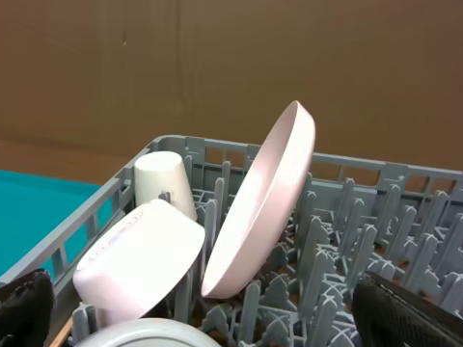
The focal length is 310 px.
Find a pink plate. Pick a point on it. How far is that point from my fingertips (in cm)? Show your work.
Where the fingertips would meet: at (201, 287), depth ≈ 9.5 cm
Pink plate: at (267, 196), depth ≈ 18.6 cm
Forward = object depth - fingertip depth = 18.6 - 9.5 = 9.1 cm
Right of the fingertips ≈ 3.9 cm
Down from the fingertips ≈ -2.1 cm
Total distance = √(forward² + right² + down²) = √(9.1² + 3.9² + (-2.1)²) = 10.1 cm
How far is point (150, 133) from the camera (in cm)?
62.1
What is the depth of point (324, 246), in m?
0.381
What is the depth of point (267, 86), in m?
0.541
